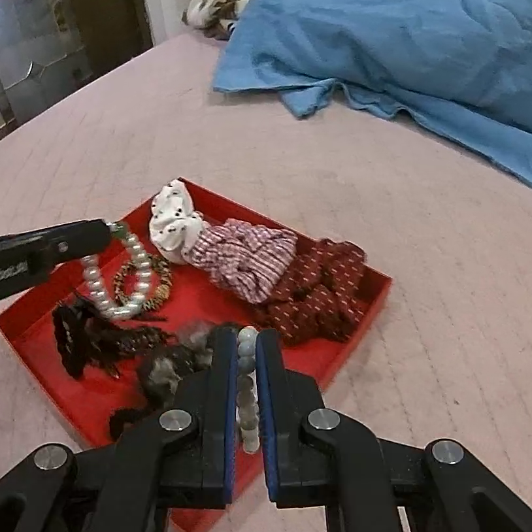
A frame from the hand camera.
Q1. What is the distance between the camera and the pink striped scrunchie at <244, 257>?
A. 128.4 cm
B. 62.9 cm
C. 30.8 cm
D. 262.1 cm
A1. C

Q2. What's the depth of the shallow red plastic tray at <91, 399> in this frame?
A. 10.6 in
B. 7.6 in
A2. A

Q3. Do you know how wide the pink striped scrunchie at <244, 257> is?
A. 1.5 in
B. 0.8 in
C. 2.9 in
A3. C

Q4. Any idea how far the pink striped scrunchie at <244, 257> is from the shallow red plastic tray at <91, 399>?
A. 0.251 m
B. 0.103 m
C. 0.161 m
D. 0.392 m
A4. C

